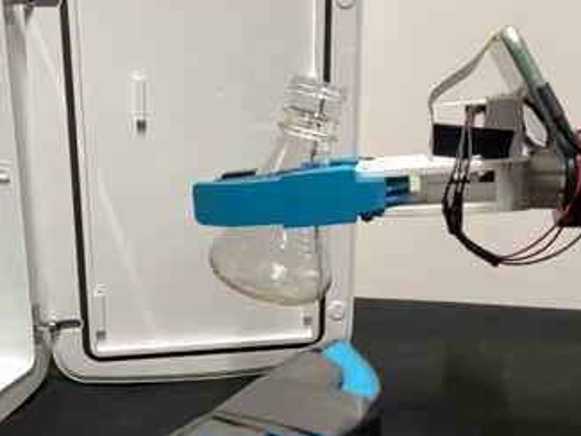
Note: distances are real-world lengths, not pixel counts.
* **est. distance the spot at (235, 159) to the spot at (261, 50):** 3.4 inches
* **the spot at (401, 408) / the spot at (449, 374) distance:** 3.3 inches
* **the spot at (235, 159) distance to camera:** 25.5 inches
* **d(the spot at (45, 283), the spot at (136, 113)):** 6.1 inches
